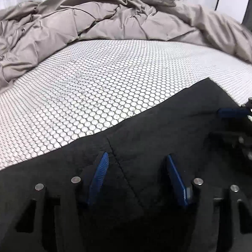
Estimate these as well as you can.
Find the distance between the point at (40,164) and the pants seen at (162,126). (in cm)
16.4

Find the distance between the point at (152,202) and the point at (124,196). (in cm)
2.9

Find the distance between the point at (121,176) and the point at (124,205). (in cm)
3.1

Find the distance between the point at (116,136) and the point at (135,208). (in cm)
8.6

